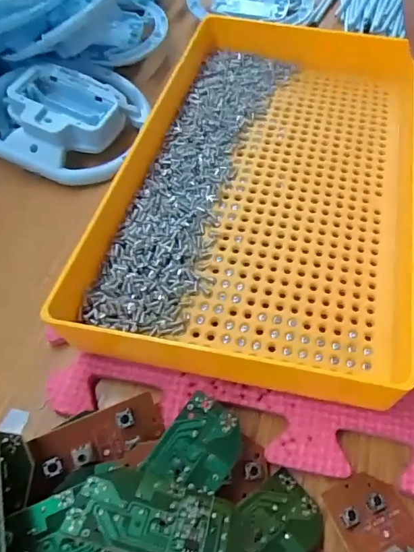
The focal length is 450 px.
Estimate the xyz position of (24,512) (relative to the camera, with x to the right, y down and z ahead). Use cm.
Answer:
(-6.3, 8.3, 17.0)

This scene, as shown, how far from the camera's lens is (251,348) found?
0.20m

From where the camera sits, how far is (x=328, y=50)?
29.7 centimetres

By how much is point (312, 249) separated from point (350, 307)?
0.122 feet

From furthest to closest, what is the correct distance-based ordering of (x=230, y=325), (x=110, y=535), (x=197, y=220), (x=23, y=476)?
(x=197, y=220) > (x=230, y=325) > (x=23, y=476) > (x=110, y=535)

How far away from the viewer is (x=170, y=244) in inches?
8.83

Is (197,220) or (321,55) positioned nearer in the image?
(197,220)

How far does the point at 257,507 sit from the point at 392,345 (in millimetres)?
88

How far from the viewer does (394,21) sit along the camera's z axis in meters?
0.35

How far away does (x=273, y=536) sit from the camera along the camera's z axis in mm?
165

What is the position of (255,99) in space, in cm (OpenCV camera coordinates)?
(3.3, -11.9, 29.2)

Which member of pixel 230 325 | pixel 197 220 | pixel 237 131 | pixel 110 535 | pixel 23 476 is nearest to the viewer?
pixel 110 535

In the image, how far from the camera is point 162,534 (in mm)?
150

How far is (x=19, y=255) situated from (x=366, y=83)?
0.25m

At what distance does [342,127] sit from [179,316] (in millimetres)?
164

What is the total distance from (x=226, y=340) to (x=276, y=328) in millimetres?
24

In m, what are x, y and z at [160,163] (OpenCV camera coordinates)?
(-0.025, -0.064, 0.255)

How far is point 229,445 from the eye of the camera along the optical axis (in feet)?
0.58

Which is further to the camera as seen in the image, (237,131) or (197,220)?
(237,131)

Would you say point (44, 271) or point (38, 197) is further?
point (38, 197)

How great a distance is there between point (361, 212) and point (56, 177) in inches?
7.15

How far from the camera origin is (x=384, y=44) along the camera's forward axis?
283 mm

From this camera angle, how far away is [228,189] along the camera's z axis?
251 millimetres
